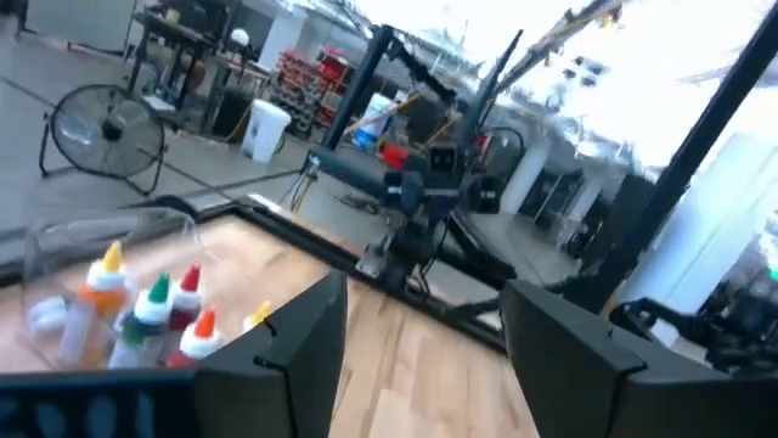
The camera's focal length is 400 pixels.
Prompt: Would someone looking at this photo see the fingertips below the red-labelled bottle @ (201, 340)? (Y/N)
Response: N.

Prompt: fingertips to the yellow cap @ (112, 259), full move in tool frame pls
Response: Left by 252 millimetres, then down by 89 millimetres, then forward by 207 millimetres.

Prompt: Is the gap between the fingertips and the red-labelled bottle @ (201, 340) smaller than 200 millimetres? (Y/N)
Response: N.

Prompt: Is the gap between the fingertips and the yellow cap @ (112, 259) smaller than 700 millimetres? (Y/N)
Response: Y.

